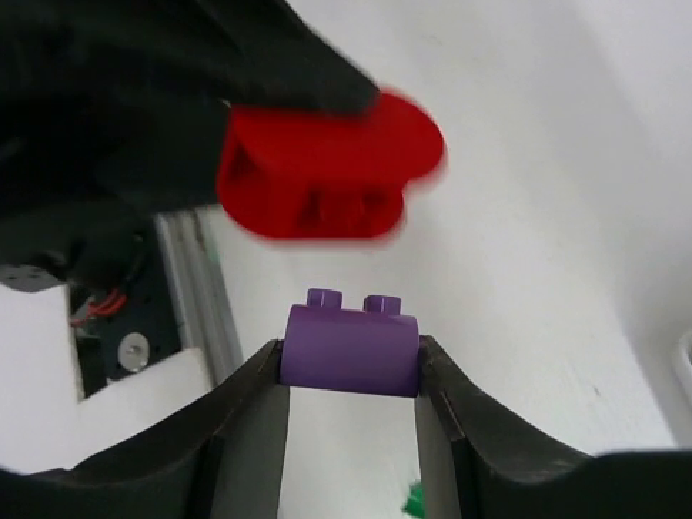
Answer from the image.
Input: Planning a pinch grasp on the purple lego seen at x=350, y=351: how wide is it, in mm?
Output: Around 20 mm across.
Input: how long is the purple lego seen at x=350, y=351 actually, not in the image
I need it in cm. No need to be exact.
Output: Approximately 3 cm.
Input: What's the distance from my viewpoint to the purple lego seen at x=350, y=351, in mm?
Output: 133 mm or so.
